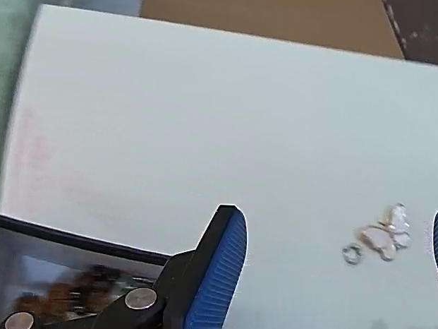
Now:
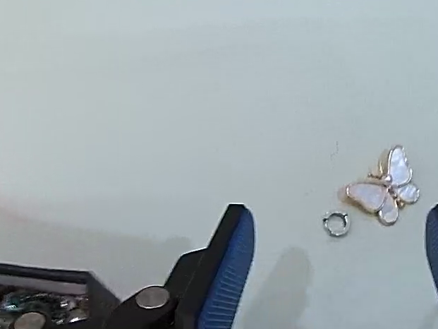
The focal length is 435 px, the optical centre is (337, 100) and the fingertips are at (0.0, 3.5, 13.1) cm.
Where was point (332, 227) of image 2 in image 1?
[349, 255]
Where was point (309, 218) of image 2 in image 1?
[334, 248]
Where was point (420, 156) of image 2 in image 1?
[413, 214]
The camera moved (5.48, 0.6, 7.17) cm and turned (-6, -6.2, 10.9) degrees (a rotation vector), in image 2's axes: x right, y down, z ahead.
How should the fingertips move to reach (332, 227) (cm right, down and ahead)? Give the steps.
In image 1: (349, 255)
Lens distortion: small
Corrected for the turn = (349, 255) rotated by (6, 6.2, -10.9) degrees = (420, 198)
Parallax in x = 420 − 332 = 88 px
Pixels from centre = 420 − 337 = 83 px
Depth = (focal length × move right − pixels from centre × move ahead) / parallax = (435 × 5.48 − 83 × 7.17) / 88 = (2383.8 − 595.11) / 88 = 1788.69 / 88 = 20.3 cm
Right of the camera = (x − centre x) × depth / focal length = (332 − 337) × 20.3 / 435 = -0.2 cm
Down from the camera = (y − centre y) × depth / focal length = (227 − 100) × 20.3 / 435 = 5.9 cm
Offset = (right, down, depth) − fingertips = (-0.2, 5.9, 20.3) − (0.0, 3.5, 13.1) = (-0.2, 2.4, 7.2) cm
Between the fingers? no
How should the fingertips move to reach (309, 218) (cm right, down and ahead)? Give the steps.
In image 1: (334, 248)
Lens distortion: small
Corrected for the turn = (334, 248) rotated by (6, 6.2, -10.9) degrees = (404, 194)
Parallax in x = 404 − 309 = 95 px
Pixels from centre = 404 − 337 = 67 px
Depth = (focal length × move right − pixels from centre × move ahead) / parallax = (435 × 5.48 − 67 × 7.17) / 95 = (2383.8 − 480.39) / 95 = 1903.41 / 95 = 20.0 cm
Right of the camera = (x − centre x) × depth / focal length = (309 − 337) × 20.0 / 435 = -1.3 cm
Down from the camera = (y − centre y) × depth / focal length = (218 − 100) × 20.0 / 435 = 5.4 cm
Offset = (right, down, depth) − fingertips = (-1.3, 5.4, 20.0) − (0.0, 3.5, 13.1) = (-1.3, 1.9, 6.9) cm
Between the fingers? no
